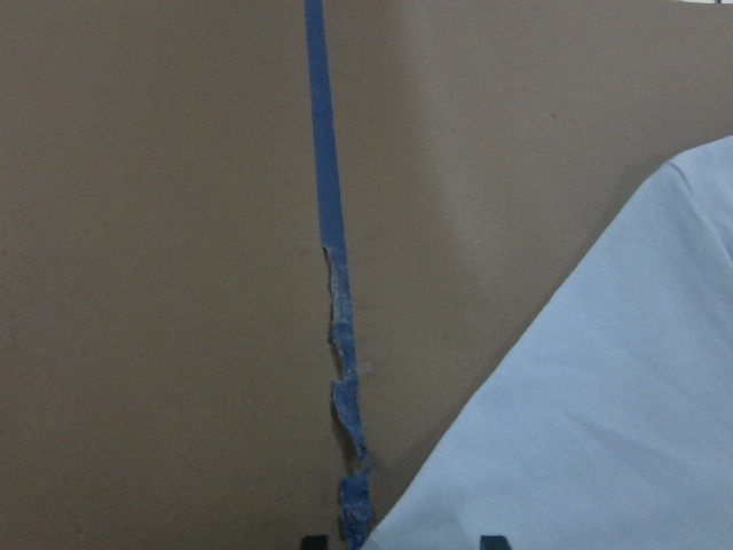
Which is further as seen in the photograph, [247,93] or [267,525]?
[247,93]

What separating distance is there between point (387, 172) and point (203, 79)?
0.341 ft

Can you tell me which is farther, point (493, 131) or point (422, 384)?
point (493, 131)

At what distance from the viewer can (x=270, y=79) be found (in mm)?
267

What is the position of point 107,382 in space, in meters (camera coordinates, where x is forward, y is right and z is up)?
(0.179, -0.087, -0.035)

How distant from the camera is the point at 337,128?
25.4 cm

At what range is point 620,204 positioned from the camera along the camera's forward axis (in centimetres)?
25.2

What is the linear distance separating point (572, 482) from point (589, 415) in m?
0.03

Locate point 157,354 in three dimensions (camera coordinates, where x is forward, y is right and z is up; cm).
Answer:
(18.6, -7.3, -2.7)

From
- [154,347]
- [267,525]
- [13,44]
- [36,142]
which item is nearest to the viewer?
[267,525]

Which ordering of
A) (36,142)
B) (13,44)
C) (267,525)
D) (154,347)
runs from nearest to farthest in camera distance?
(267,525), (154,347), (36,142), (13,44)

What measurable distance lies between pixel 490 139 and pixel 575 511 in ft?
0.56

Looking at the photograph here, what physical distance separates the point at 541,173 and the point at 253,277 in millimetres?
145

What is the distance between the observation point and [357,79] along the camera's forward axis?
10.81 inches

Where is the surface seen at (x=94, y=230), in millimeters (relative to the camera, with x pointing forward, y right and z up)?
(209, -107, 19)

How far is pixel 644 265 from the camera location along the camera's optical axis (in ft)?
0.76

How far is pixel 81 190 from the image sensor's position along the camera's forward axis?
0.716ft

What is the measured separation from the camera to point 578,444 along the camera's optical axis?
0.19 metres

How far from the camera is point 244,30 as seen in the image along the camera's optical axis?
28.5 cm

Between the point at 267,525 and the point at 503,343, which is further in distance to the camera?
the point at 503,343

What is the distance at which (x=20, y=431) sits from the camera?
6.59 inches

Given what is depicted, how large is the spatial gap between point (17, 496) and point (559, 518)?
16.8 cm

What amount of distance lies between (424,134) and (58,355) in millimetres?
182
